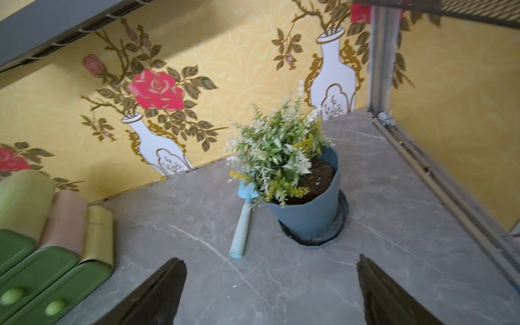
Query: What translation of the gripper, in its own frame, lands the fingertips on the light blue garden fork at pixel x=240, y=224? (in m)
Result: It's 0.054 m left, 0.187 m down and 0.223 m forward in the gripper's frame.
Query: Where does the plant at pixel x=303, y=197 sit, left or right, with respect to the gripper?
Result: Right.
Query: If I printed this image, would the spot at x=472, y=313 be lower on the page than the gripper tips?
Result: Yep.
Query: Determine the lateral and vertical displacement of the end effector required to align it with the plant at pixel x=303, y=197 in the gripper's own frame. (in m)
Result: Aligning the claw with the plant at pixel x=303, y=197 in the gripper's frame takes 0.051 m right and 0.064 m down.
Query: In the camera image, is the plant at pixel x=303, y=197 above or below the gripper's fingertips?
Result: In the camera image, the plant at pixel x=303, y=197 is above the gripper's fingertips.
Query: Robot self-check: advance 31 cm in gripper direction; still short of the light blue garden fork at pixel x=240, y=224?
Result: Nope
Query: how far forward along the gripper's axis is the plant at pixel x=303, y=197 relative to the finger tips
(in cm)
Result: 14.5 cm ahead.
